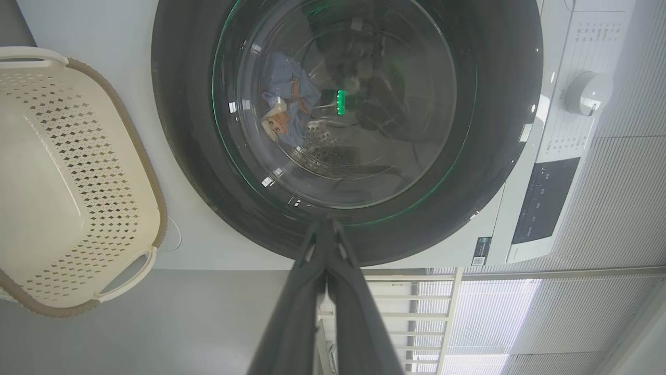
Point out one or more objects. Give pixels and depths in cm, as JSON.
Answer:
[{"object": "dial", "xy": [583, 94], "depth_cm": 31.1}]

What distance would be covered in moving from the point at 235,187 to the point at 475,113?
344 mm

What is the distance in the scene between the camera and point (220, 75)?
0.319 meters

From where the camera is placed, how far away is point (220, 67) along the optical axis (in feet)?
1.033

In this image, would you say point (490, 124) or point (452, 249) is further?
point (452, 249)

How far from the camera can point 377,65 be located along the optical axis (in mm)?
341

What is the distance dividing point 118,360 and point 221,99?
54.1 centimetres

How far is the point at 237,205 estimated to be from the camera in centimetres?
38.4

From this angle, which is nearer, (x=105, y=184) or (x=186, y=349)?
(x=105, y=184)

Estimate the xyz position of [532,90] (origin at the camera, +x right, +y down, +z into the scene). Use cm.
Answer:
(23.3, -13.3, 29.3)

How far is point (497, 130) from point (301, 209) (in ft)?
0.954

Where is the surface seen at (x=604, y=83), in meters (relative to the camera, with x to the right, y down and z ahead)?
(0.342, -0.152, 0.304)

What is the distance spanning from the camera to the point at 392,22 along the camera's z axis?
1.013ft

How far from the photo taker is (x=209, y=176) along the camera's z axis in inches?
14.33

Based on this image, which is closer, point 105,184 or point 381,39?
point 381,39

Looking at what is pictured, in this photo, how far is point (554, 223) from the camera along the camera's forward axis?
1.409ft

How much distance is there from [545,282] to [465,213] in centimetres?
59.0

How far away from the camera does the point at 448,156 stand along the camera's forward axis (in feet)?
1.146
